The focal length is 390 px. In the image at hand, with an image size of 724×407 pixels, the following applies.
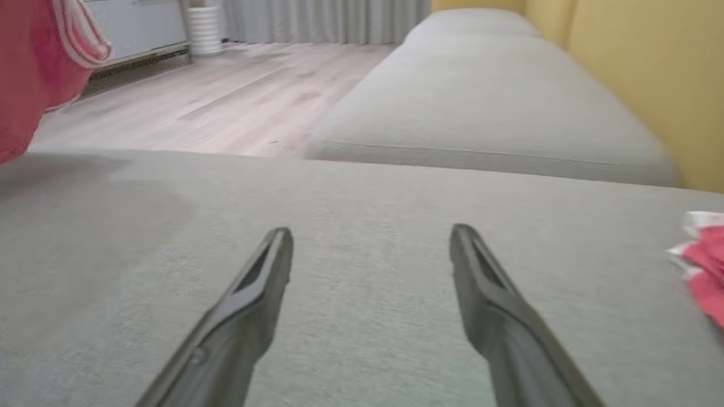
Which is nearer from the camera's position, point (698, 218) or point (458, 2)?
point (698, 218)

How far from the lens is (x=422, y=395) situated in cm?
18.0

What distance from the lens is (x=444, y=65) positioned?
0.88 meters

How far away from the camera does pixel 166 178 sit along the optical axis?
1.287 ft

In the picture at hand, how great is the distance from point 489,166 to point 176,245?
1.384ft

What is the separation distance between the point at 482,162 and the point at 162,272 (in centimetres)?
43.5

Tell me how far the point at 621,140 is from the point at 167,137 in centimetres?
157.2

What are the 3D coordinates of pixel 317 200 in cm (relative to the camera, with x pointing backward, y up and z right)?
(-33.8, 0.3, -3.8)

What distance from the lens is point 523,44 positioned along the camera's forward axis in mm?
1170

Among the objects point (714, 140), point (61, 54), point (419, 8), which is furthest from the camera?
point (419, 8)

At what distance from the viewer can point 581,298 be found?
0.23m

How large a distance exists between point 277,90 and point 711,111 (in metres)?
2.00

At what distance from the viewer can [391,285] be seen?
9.47 inches

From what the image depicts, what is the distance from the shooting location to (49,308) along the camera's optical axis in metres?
0.23

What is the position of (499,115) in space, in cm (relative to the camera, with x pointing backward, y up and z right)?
(-60.8, 13.6, 21.3)

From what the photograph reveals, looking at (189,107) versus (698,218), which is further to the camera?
(189,107)

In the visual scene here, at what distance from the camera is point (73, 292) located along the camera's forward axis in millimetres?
245

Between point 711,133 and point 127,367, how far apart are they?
2.241 feet

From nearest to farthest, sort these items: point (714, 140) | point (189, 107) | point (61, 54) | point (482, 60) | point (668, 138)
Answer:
point (61, 54), point (714, 140), point (668, 138), point (482, 60), point (189, 107)

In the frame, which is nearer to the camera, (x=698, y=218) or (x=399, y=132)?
(x=698, y=218)

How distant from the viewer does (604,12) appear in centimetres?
100.4

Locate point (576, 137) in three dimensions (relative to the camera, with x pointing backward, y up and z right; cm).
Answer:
(-55.3, 9.4, 30.5)

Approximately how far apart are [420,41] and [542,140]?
829 mm
